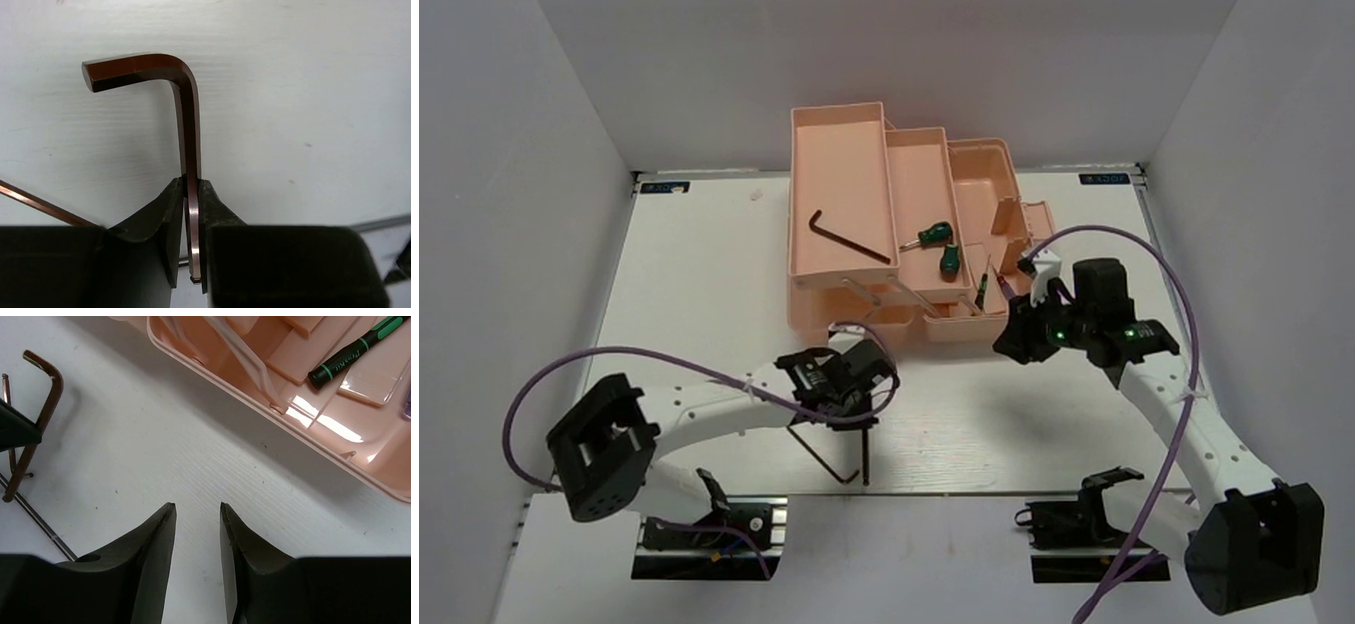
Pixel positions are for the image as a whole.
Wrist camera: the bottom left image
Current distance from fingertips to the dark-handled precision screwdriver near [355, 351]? 197 millimetres
